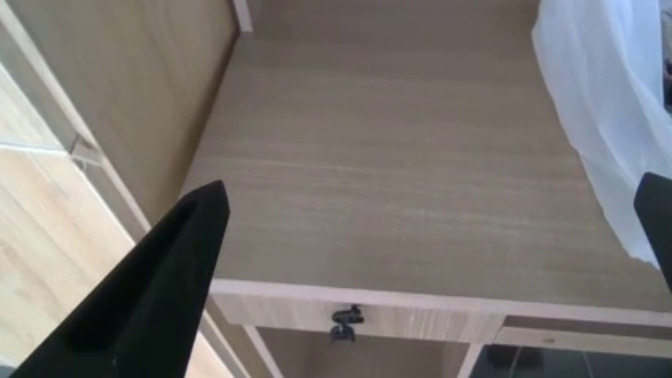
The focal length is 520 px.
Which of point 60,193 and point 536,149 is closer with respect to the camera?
point 60,193

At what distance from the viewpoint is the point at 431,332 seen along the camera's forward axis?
0.517 meters

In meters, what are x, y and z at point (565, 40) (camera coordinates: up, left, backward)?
(0.133, -0.205, -0.468)

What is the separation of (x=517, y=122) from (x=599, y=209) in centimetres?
11.9

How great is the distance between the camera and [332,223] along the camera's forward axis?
46.0cm

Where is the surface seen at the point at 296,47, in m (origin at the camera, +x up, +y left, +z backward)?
(0.156, 0.043, -0.603)

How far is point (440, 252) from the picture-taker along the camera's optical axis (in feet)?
1.432

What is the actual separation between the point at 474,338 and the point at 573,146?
0.696ft

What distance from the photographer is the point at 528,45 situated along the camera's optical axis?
0.591 meters

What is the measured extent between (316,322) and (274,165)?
0.153 meters

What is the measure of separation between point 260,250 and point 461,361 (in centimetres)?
34.3

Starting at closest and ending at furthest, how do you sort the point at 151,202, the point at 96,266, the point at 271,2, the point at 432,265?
the point at 432,265, the point at 151,202, the point at 96,266, the point at 271,2

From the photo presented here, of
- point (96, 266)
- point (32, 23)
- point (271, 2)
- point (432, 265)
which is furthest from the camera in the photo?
point (271, 2)

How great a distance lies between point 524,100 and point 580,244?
6.85 inches

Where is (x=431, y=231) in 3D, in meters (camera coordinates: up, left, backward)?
(-0.037, -0.081, -0.451)

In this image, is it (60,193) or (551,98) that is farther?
(551,98)

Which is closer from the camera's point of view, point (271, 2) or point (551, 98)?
point (551, 98)

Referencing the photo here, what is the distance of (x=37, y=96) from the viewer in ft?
1.158

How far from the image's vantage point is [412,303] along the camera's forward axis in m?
0.424

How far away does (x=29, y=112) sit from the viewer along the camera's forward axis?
0.356 metres

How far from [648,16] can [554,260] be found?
0.648 feet

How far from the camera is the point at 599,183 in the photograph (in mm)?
450

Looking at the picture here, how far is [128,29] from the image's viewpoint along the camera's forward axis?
427 millimetres
